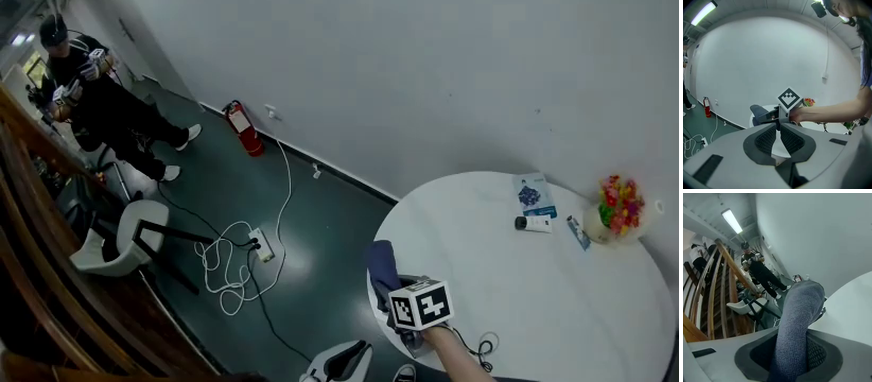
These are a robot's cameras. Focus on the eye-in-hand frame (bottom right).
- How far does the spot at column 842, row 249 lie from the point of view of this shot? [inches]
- 15.6 inches
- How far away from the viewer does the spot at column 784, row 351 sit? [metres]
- 0.069 metres
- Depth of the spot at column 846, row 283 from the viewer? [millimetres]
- 524 millimetres
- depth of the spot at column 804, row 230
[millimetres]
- 658 millimetres
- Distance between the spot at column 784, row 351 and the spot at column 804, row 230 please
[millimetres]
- 895 millimetres
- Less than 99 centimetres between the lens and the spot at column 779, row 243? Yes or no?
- no
